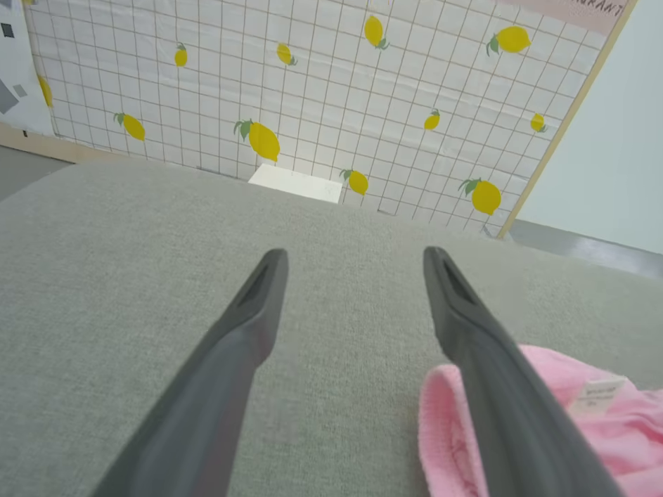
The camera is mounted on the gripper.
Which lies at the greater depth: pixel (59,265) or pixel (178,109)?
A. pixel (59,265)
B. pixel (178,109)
B
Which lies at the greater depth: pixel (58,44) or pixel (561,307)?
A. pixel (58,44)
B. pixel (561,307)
A
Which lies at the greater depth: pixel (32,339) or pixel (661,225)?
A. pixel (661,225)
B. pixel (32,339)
A
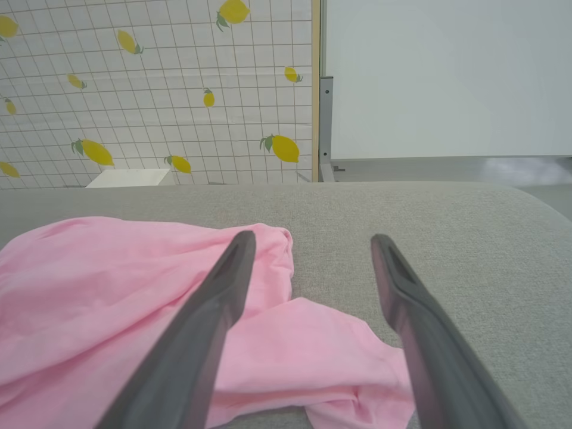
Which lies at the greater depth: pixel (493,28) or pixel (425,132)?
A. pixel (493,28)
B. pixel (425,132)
B
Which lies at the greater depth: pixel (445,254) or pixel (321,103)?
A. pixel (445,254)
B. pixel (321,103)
B
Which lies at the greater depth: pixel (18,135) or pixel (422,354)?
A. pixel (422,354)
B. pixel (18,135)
B
